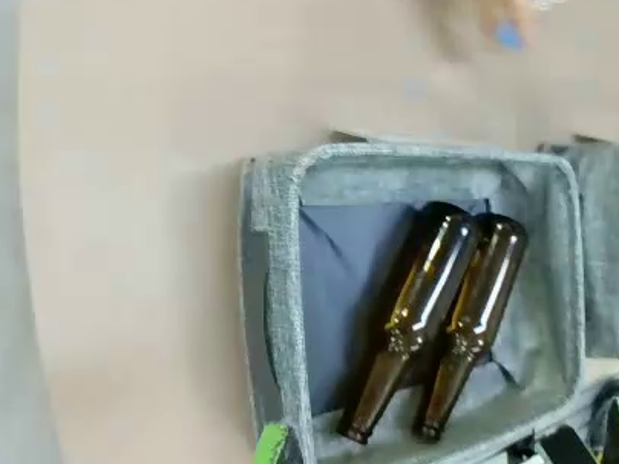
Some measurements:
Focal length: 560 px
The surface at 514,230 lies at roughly 17.2 inches from the camera.
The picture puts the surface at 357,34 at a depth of 17.3 inches.
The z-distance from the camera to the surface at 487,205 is 19.5 inches.
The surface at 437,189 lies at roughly 18.2 inches from the camera.
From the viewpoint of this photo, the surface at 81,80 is 13.3 inches away.
